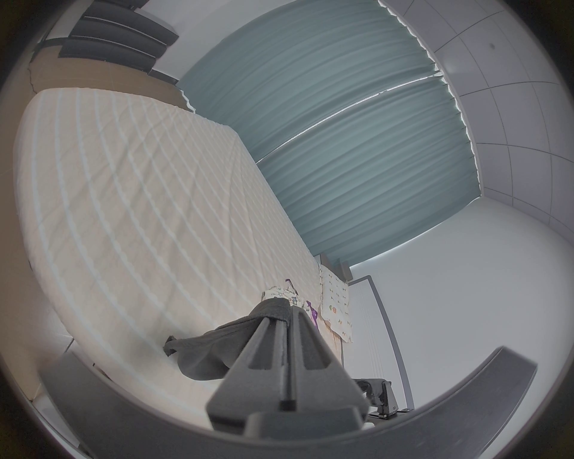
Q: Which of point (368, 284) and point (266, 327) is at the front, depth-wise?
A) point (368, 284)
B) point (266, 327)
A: B
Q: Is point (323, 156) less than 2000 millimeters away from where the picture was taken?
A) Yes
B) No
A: A
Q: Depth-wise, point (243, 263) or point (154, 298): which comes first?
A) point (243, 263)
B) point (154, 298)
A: B
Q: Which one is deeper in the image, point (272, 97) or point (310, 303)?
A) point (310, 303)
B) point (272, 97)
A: B
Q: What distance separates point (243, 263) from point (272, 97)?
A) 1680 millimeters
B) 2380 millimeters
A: A
